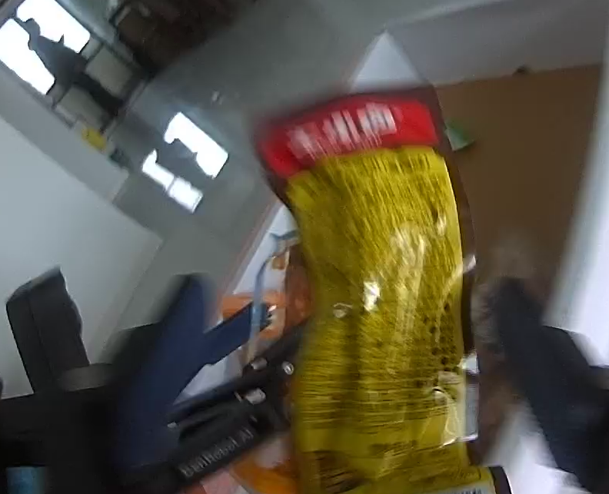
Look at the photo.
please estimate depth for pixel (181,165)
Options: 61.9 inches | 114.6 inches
114.6 inches
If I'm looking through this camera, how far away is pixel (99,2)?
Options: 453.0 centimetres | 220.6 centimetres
453.0 centimetres
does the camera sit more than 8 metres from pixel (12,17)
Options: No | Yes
No
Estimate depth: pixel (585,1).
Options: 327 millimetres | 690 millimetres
327 millimetres
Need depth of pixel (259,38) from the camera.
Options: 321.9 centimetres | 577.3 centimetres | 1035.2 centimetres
321.9 centimetres
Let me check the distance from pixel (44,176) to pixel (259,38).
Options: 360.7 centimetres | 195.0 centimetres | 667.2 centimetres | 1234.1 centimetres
195.0 centimetres
